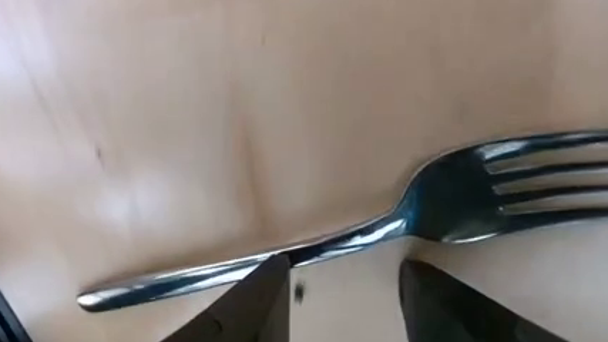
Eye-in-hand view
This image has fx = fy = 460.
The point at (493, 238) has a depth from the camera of 9.8 centimetres.
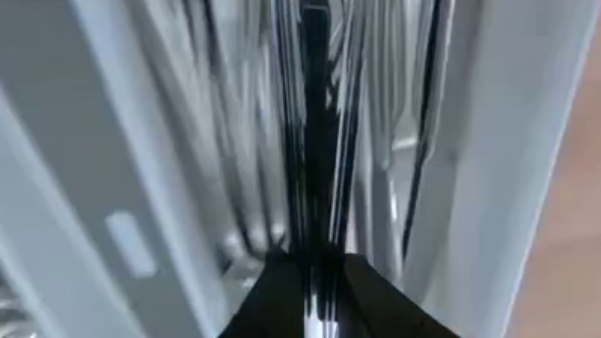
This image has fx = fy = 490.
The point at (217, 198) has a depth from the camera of 19.1 centimetres.
